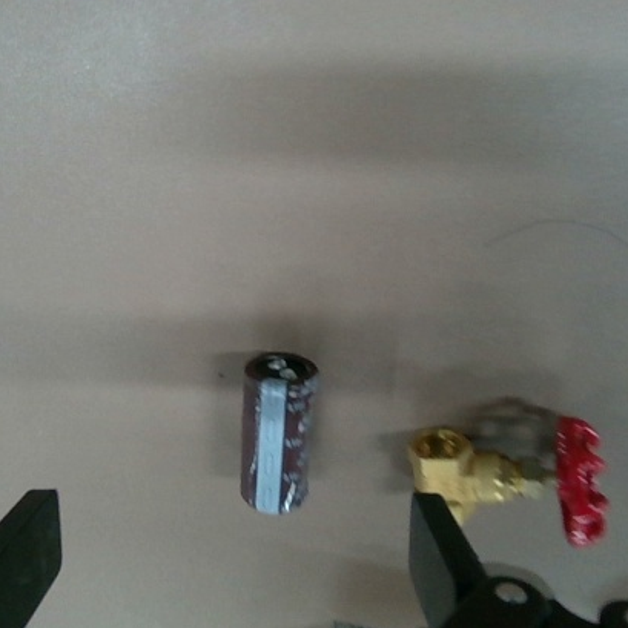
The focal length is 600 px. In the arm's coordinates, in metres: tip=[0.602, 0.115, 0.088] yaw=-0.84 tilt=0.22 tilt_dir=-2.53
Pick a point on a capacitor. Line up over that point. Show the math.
Capacitor: pixel (278, 378)
Spot straight below the gripper: (250, 399)
Gap right in the picture ≈ 0.011 m
Gap up in the picture ≈ 0.008 m
Picture right, in the arm's axes = (cos(yaw), sin(yaw)) = (cos(-0.84), sin(-0.84)) = (0.667, -0.745)
Picture up, in the arm's axes = (-sin(yaw), cos(yaw)) = (0.745, 0.667)
Move = gap right × picture right + gap up × picture up = 0.011 × (0.667, -0.745) + 0.008 × (0.745, 0.667) = (0.013, -0.003) m
Target = tip + move = (0.602, 0.115) + (0.013, -0.003) = (0.615, 0.112) m
Length of the move = √(0.013² + (-0.003)²) = 0.013 m
Already lined up (within 0.02 m)? 0.013 < 0.02, so yes
